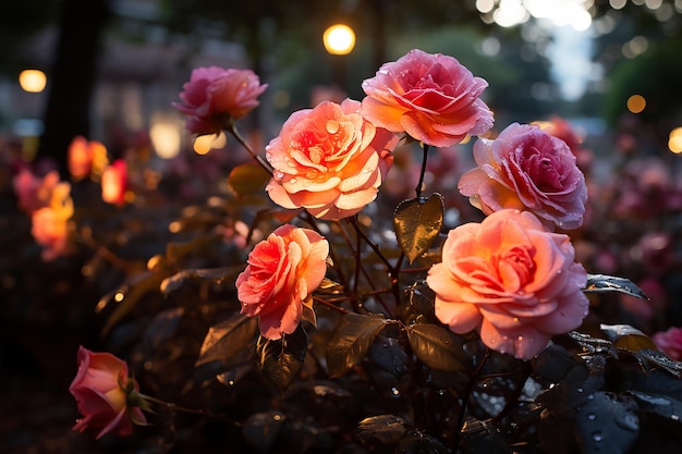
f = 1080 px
gripper opening for the green leaf at column 418, row 224: 0.030 metres
max dimension of the green leaf at column 418, row 224: 0.042 metres
